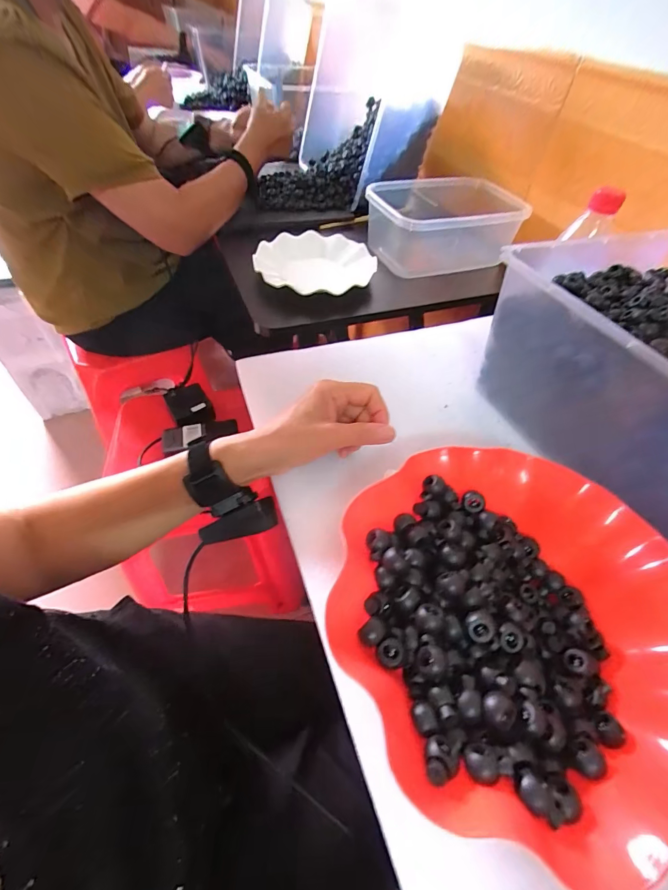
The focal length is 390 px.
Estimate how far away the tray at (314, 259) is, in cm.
61.0
